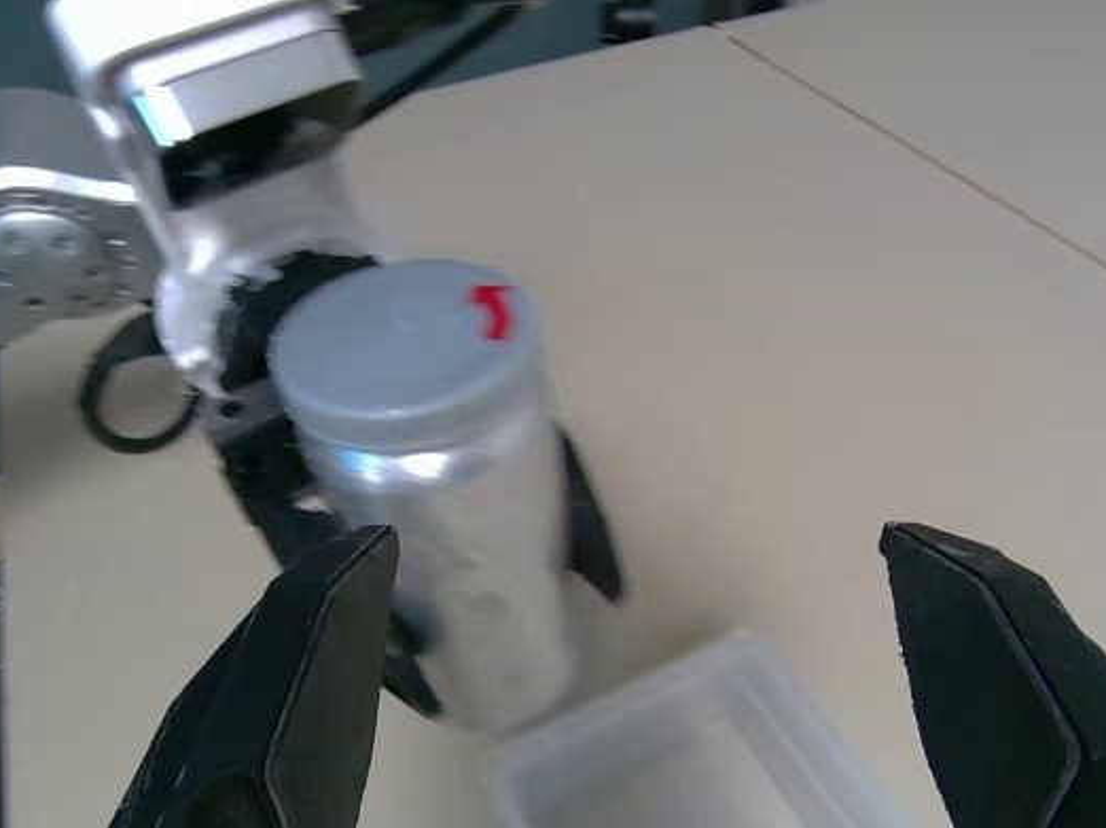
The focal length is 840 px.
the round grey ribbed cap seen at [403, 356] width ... 0.04 m
